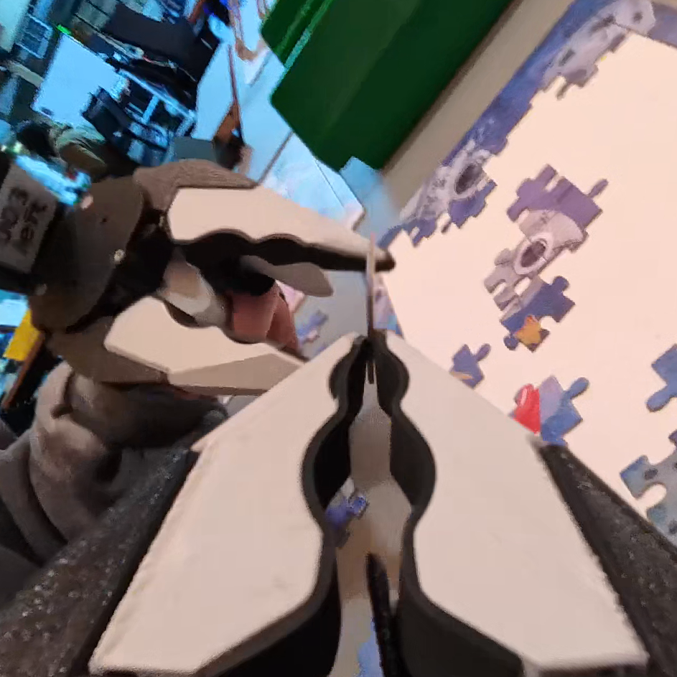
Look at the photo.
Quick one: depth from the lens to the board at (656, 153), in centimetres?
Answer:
about 24.6 cm
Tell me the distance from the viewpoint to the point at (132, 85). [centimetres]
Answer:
about 508.3 cm
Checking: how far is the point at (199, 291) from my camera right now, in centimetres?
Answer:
about 25.4 cm
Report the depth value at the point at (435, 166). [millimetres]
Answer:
about 404 mm
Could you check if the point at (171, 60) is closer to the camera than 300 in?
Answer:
yes
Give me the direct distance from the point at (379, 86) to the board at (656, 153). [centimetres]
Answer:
about 24.1 cm
